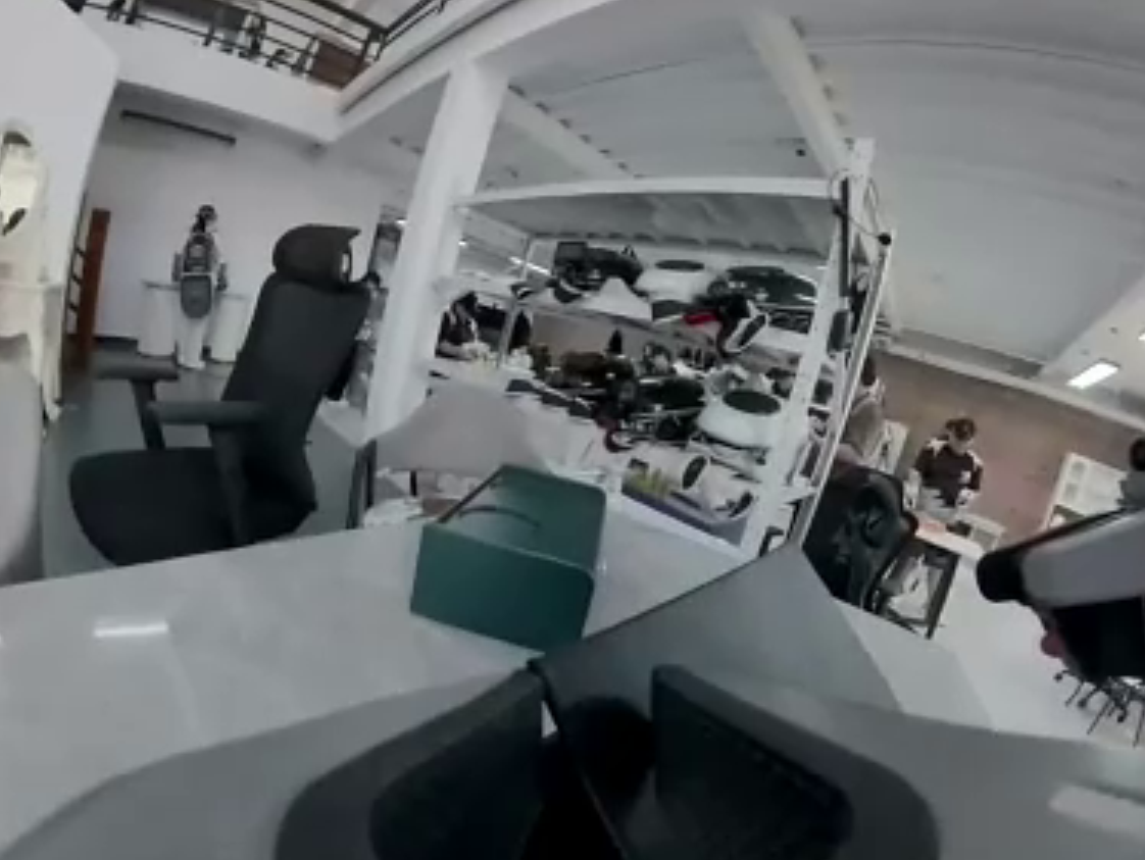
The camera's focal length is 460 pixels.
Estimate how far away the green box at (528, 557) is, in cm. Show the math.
Physical span ~ 13.7 cm
Edges: (423, 531), (592, 574)
Apparent span = sqrt((592 - 423)**2 + (574 - 531)**2) = 174 px
Distance = focal length * physical span / apparent span = 460 * 13.7 / 174 = 36.2 cm
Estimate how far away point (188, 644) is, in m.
0.236
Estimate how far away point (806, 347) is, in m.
1.099
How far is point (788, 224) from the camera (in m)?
1.398
